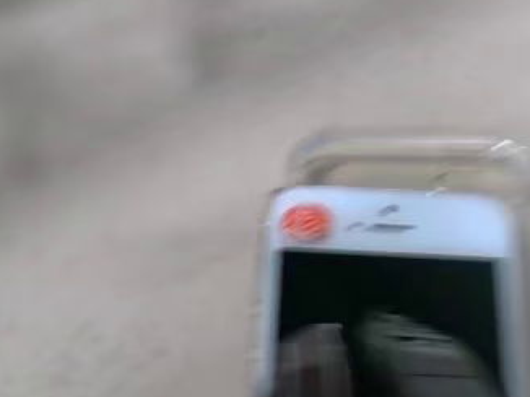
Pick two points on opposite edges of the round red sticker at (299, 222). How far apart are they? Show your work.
True size ≈ 1.0 cm
Edges: (282, 222), (330, 222)
Size in the image = 330 - 282 = 48 px
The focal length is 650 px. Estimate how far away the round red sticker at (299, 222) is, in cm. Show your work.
Distance = focal length · true size / size in the image = 650 · 1.0 / 48 = 13.5 cm
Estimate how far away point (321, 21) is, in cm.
17.7
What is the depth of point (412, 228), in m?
0.13
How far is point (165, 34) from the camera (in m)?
0.17
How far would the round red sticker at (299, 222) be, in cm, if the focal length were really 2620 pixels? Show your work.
Distance = focal length · true size / size in the image = 2620 · 1.0 / 48 = 54.6 cm
